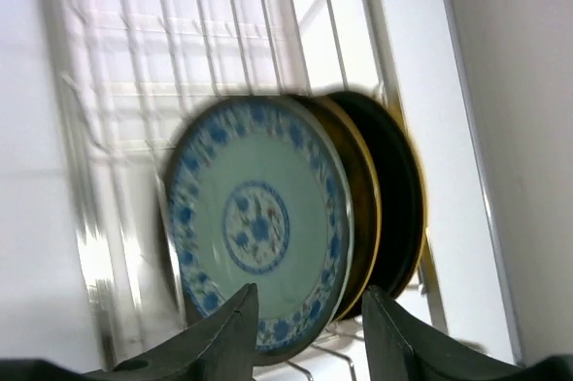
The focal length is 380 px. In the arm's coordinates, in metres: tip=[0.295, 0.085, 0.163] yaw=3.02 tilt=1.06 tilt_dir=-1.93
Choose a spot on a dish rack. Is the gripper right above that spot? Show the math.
Dish rack: pixel (195, 58)
Spot straight below the gripper: (227, 295)
Gap right in the image ≈ -0.034 m
Gap up in the image ≈ 0.197 m
Image right, in the arm's axes = (cos(yaw), sin(yaw)) = (cos(3.02), sin(3.02)) = (-0.993, 0.121)
Image up, in the arm's axes = (-sin(yaw), cos(yaw)) = (-0.121, -0.993)
Move = gap right · image right + gap up · image up = -0.034 · (-0.993, 0.121) + 0.197 · (-0.121, -0.993) = (0.010, -0.200) m
New position = tip + move = (0.295, 0.085) + (0.010, -0.200) = (0.305, -0.115) m
Distance to move = √(0.010² + (-0.200)²) = 0.200 m
Lined up (within 0.02 m)? 0.200 ≥ 0.02, so no
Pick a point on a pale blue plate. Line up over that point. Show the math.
Pale blue plate: pixel (257, 228)
Spot straight below the gripper: (227, 295)
Gap right in the image ≈ -0.002 m
Gap up in the image ≈ 0.038 m
Image right, in the arm's axes = (cos(yaw), sin(yaw)) = (cos(3.02), sin(3.02)) = (-0.993, 0.121)
Image up, in the arm's axes = (-sin(yaw), cos(yaw)) = (-0.121, -0.993)
Move = gap right · image right + gap up · image up = -0.002 · (-0.993, 0.121) + 0.038 · (-0.121, -0.993) = (-0.003, -0.038) m
New position = tip + move = (0.295, 0.085) + (-0.003, -0.038) = (0.292, 0.047) m
Distance to move = √((-0.003)² + (-0.038)²) = 0.038 m
Lined up before the move (within 0.02 m)? 0.038 ≥ 0.02, so no
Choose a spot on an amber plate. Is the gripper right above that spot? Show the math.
Amber plate: pixel (364, 223)
Spot straight below the gripper: (227, 295)
Gap right in the image ≈ 0.043 m
Gap up in the image ≈ 0.035 m
Image right, in the arm's axes = (cos(yaw), sin(yaw)) = (cos(3.02), sin(3.02)) = (-0.993, 0.121)
Image up, in the arm's axes = (-sin(yaw), cos(yaw)) = (-0.121, -0.993)
Move = gap right · image right + gap up · image up = 0.043 · (-0.993, 0.121) + 0.035 · (-0.121, -0.993) = (-0.047, -0.030) m
New position = tip + move = (0.295, 0.085) + (-0.047, -0.030) = (0.248, 0.055) m
Distance to move = √((-0.047)² + (-0.030)²) = 0.056 m
Lined up (within 0.02 m)? 0.056 ≥ 0.02, so no
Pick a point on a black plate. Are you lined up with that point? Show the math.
Black plate: pixel (400, 207)
Spot straight below the gripper: (227, 295)
Gap right in the image ≈ 0.064 m
Gap up in the image ≈ 0.045 m
Image right, in the arm's axes = (cos(yaw), sin(yaw)) = (cos(3.02), sin(3.02)) = (-0.993, 0.121)
Image up, in the arm's axes = (-sin(yaw), cos(yaw)) = (-0.121, -0.993)
Move = gap right · image right + gap up · image up = 0.064 · (-0.993, 0.121) + 0.045 · (-0.121, -0.993) = (-0.069, -0.037) m
New position = tip + move = (0.295, 0.085) + (-0.069, -0.037) = (0.226, 0.048) m
Distance to move = √((-0.069)² + (-0.037)²) = 0.078 m
Lined up (within 0.02 m)? 0.078 ≥ 0.02, so no
